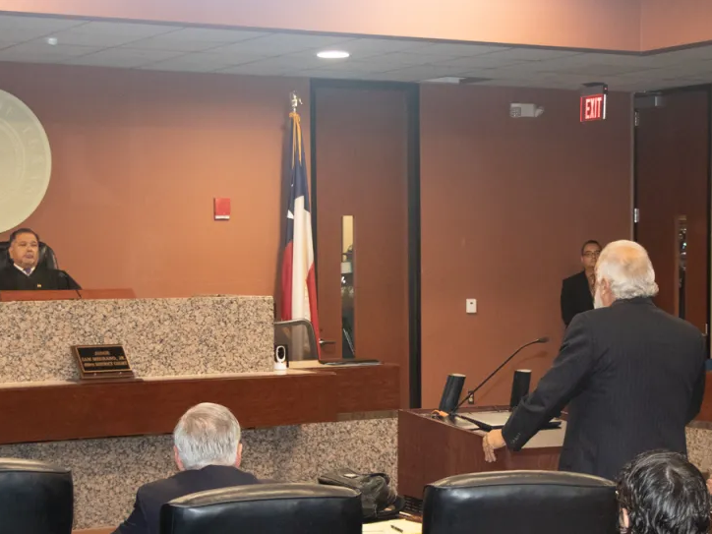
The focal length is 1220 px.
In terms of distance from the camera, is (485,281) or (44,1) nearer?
(44,1)

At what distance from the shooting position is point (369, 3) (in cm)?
664

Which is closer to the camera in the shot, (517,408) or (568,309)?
(517,408)

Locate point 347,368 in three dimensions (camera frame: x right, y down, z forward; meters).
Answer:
(-0.04, 0.48, 5.78)

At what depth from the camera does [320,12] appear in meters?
6.51

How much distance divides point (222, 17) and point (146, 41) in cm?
68

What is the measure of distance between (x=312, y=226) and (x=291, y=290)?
595 mm

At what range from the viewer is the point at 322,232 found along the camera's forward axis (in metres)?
8.68

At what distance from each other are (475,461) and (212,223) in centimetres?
429

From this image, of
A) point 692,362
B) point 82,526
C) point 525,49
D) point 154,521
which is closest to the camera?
point 154,521

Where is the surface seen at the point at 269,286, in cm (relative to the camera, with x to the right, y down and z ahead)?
(-59, 13, 834)

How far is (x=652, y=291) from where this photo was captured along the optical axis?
381 cm

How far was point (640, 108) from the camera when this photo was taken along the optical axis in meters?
9.69

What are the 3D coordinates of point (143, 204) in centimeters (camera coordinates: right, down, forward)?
(-138, -41, 790)

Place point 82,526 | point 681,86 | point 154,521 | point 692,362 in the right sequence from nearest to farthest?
point 154,521, point 692,362, point 82,526, point 681,86

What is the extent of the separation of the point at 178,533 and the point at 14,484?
47 cm

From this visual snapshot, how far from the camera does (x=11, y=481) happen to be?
8.44 ft

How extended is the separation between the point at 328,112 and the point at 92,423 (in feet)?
13.5

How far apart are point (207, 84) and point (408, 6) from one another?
72.9 inches

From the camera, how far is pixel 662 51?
7424 millimetres

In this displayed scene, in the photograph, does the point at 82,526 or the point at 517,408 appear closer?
the point at 517,408

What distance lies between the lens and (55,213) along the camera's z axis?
7612 millimetres

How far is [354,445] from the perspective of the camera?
574 centimetres
